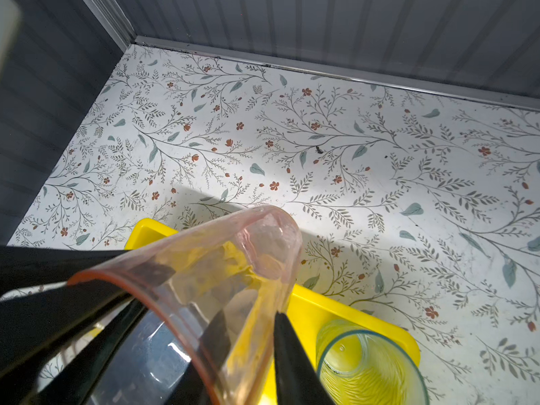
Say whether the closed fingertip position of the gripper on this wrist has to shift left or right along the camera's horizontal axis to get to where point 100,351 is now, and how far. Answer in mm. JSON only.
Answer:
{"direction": "left", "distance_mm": 62}

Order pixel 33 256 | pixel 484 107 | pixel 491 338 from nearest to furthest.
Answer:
pixel 33 256 < pixel 491 338 < pixel 484 107

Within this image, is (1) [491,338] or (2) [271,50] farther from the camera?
(2) [271,50]

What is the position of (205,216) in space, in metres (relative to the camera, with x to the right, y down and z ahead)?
(-0.120, 0.024, 0.406)

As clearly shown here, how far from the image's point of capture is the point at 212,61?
0.508 metres

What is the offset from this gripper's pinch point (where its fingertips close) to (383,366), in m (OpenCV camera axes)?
(0.134, 0.122, 0.173)

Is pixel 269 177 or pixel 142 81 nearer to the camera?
pixel 269 177

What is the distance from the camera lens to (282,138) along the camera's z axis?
431 millimetres

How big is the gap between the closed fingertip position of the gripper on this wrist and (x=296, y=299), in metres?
0.269

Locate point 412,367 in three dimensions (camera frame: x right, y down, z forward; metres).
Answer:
(0.112, 0.122, 0.194)

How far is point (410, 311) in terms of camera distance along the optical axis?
0.331 meters

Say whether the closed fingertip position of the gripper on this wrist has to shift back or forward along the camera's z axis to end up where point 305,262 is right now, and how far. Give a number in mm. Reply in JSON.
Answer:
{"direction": "forward", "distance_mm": 270}

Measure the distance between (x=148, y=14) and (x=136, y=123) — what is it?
27.1 cm

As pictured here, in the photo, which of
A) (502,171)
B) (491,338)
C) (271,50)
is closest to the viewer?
(491,338)

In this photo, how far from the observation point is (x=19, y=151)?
458 millimetres

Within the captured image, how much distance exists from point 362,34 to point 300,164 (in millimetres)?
242

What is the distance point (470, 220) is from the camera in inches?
13.96

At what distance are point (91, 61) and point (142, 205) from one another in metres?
0.425

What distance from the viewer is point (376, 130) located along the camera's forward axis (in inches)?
16.22

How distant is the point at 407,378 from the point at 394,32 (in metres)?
0.457

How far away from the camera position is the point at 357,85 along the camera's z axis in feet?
1.452

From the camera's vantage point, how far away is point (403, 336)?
24.1 cm

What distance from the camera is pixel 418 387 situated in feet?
0.634

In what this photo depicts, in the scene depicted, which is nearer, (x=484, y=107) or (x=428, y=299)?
(x=428, y=299)

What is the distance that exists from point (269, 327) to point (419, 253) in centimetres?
32.9

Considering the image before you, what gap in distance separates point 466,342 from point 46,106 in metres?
0.873

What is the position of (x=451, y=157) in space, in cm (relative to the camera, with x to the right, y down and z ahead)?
(28.5, -6.7, 38.3)
